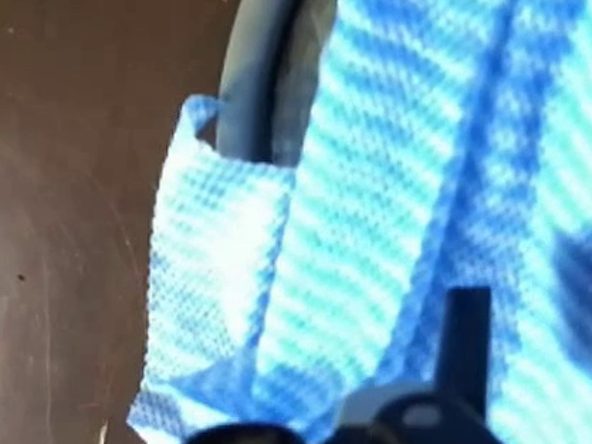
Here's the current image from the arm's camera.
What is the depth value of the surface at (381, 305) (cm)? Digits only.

18.4

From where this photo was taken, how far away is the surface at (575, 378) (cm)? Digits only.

16.3

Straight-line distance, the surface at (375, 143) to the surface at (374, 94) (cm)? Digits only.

0.8

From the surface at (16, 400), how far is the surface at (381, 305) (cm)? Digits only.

20.3

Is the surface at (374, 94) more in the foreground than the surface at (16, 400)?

yep

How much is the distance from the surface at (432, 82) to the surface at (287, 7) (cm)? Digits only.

9.2

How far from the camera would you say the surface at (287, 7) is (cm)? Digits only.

25.6

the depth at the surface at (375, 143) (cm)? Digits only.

17.8

